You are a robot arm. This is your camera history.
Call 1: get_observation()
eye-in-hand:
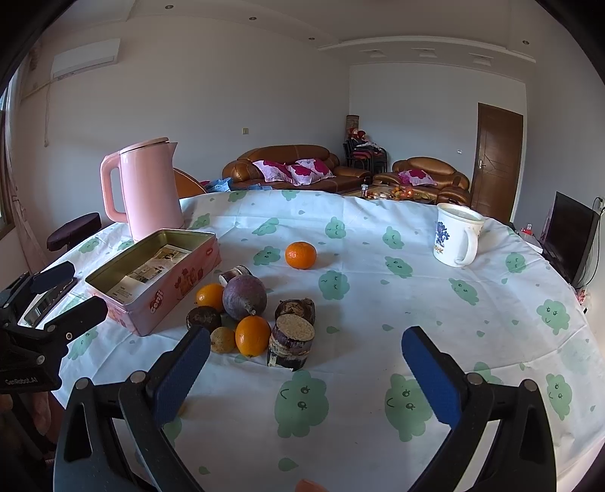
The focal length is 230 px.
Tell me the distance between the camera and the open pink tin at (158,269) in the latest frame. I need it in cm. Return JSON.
{"result_cm": 34.8}
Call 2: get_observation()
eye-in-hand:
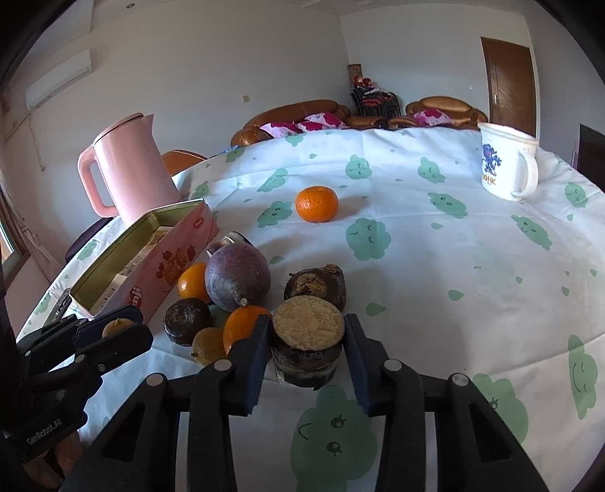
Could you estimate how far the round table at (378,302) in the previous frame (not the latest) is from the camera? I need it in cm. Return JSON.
{"result_cm": 28.3}
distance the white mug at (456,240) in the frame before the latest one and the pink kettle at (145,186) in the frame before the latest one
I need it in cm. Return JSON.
{"result_cm": 60.7}
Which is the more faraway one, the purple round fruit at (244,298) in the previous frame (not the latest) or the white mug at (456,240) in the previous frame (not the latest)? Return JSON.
{"result": "white mug"}
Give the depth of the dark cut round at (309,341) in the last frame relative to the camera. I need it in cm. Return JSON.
{"result_cm": 10.2}
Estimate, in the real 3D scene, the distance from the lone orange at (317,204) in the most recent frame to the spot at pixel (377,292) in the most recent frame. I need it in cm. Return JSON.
{"result_cm": 12.0}
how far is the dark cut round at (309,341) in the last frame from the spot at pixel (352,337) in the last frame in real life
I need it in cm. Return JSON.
{"result_cm": 2.0}
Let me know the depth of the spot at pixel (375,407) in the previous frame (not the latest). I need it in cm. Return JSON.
{"result_cm": 16.1}
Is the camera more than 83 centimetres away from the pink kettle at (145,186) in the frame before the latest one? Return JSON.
{"result": false}
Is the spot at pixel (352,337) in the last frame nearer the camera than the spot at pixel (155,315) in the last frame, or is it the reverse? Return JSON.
{"result": "spot at pixel (352,337) in the last frame"}
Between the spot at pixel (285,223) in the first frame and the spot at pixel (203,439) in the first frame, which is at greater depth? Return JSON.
{"result": "spot at pixel (285,223) in the first frame"}
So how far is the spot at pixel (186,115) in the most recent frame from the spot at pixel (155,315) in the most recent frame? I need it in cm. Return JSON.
{"result_cm": 266.9}
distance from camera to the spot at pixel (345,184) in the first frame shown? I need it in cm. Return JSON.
{"result_cm": 302.9}
